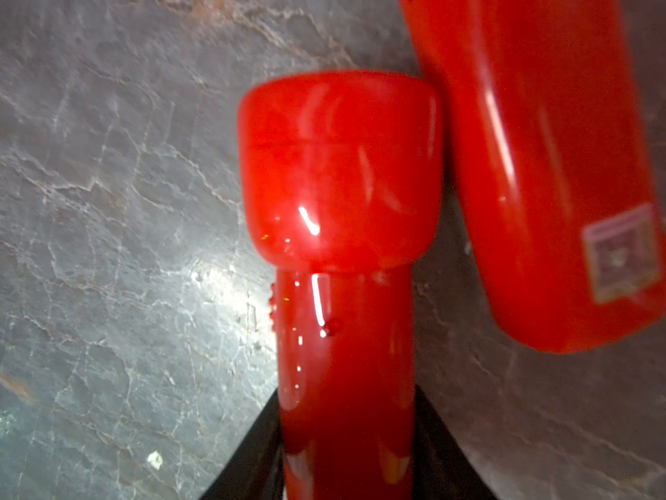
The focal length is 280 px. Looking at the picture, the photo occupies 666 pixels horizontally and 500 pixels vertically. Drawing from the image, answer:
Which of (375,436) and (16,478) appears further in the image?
(16,478)

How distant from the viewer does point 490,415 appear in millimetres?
93

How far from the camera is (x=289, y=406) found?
70 mm

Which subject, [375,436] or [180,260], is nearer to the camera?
[375,436]

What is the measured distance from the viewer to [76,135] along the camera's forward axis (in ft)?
0.35

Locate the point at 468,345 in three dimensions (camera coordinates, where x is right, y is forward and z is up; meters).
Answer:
(0.044, 0.091, -0.029)

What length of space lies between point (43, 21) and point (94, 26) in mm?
21

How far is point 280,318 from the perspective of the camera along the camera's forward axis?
0.230 feet

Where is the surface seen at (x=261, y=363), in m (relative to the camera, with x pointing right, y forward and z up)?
(-0.026, 0.106, -0.039)

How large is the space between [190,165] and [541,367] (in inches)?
5.23

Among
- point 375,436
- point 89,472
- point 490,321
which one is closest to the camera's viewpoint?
point 375,436

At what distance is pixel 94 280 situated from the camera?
0.376 feet

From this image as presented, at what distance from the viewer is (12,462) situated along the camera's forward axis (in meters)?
0.14

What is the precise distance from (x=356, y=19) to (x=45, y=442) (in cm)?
20.4

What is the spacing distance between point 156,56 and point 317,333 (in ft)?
0.34

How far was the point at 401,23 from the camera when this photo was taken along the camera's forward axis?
0.08 metres

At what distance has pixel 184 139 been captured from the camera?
0.10 metres

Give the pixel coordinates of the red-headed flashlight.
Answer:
[339,173]
